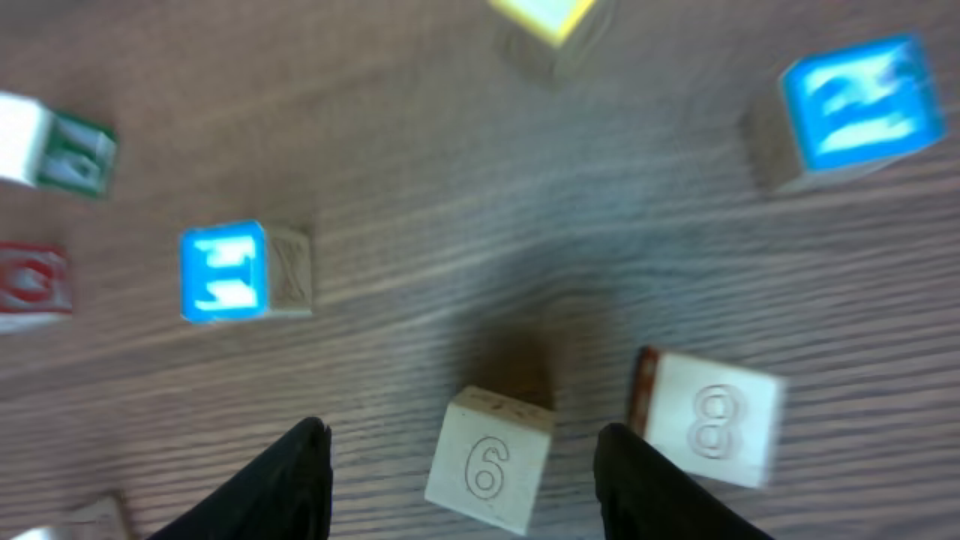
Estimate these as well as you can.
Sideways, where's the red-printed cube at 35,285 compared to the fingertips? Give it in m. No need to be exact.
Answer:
That's 0.18m left.
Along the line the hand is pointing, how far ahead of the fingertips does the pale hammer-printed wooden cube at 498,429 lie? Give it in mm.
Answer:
Looks like 35mm.
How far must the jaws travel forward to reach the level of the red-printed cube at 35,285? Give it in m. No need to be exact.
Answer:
Around 0.10m to go.
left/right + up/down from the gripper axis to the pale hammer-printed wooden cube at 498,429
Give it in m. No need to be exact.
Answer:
Shift 0.01m right and 0.03m down.
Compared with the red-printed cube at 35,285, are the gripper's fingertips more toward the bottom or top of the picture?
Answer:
The gripper's fingertips are nearer the bottom of the picture than the red-printed cube at 35,285.
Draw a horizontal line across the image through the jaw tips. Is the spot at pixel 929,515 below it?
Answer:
Yes.
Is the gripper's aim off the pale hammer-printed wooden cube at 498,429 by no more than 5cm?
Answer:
yes
